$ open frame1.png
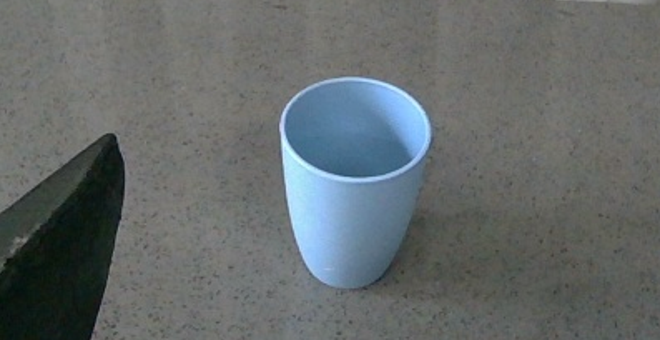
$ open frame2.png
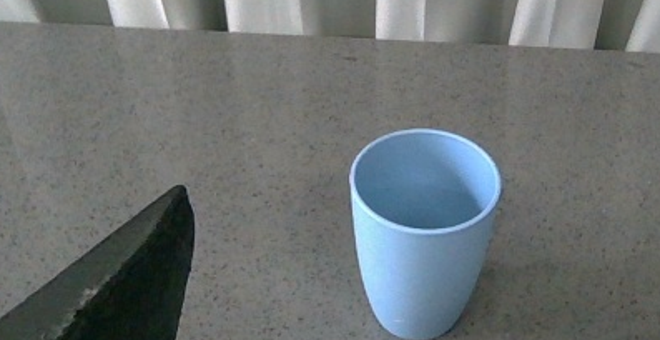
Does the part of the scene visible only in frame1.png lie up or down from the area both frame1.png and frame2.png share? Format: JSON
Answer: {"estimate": "down"}
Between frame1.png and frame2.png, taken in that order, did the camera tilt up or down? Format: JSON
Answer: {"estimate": "up"}
